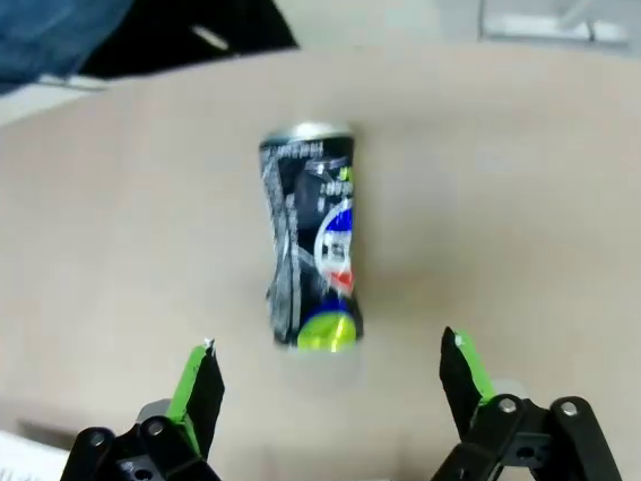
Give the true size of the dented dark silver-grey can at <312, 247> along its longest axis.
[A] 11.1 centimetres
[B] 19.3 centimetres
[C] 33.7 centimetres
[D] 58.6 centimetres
[A]
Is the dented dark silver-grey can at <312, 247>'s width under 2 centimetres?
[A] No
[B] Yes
[A]
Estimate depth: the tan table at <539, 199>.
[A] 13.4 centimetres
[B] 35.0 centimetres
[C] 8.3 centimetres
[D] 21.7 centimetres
[D]
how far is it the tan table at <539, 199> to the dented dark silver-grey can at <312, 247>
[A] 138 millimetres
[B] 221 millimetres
[A]
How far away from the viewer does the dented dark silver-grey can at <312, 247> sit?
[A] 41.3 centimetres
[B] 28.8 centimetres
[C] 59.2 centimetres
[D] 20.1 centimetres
[D]
